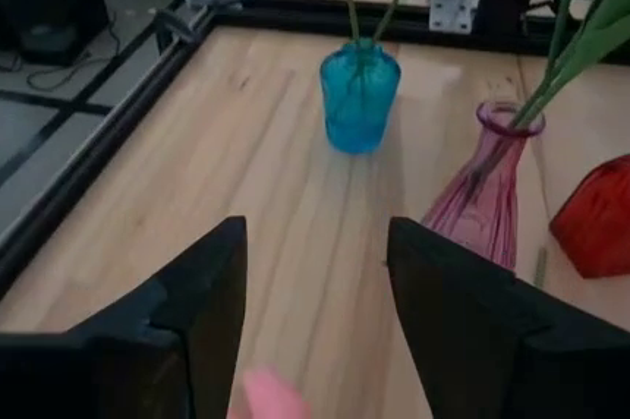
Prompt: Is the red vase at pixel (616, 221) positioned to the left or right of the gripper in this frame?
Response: The red vase at pixel (616, 221)? right.

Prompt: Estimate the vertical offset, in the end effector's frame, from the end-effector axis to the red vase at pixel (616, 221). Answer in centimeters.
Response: Move 9.1 centimeters down.

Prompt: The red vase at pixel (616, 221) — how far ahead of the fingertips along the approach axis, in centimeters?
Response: 18.5 centimeters from the fingertips.

